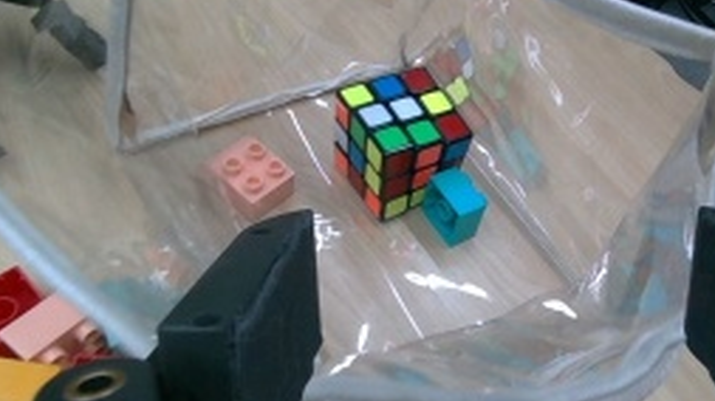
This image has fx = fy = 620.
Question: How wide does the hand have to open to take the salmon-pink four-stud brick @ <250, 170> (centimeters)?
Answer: About 4.1 cm.

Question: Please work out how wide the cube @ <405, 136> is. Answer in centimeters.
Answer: Probably around 8.0 cm.

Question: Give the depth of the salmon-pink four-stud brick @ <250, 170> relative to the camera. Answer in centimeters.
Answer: About 33.9 cm.

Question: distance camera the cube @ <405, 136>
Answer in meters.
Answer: 0.325 m from the camera.

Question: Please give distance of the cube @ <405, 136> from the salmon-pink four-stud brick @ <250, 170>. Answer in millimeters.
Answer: About 89 mm, straight-line.

